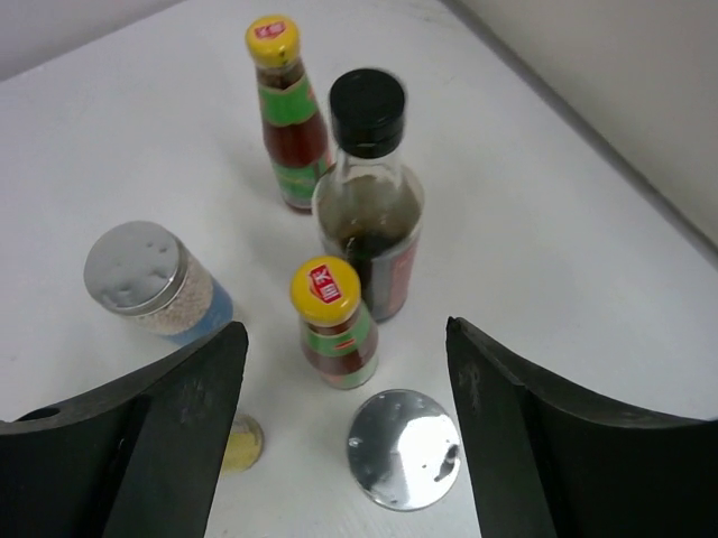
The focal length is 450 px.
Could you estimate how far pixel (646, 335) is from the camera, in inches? 15.0in, roughly.
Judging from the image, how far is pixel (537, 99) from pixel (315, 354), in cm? The distance is about 38.6cm.
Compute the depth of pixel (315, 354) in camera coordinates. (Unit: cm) Its depth is about 26.0cm.
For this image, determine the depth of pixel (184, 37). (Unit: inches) Pixel (184, 37) sits about 20.5in away.
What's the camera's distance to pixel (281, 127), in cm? Somewhere near 31.8cm.
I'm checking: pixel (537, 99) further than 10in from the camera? Yes.
